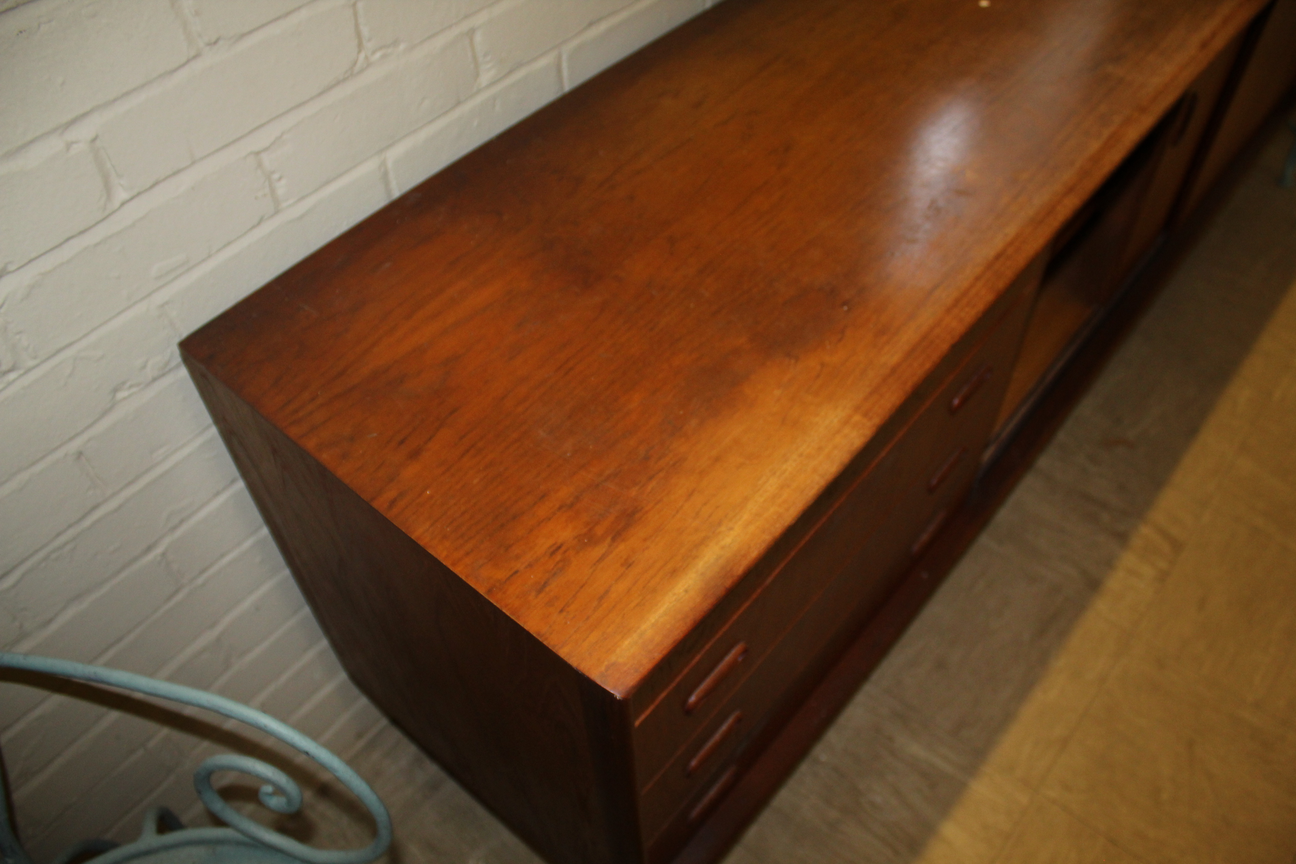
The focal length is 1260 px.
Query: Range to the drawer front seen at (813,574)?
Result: 92.9 cm
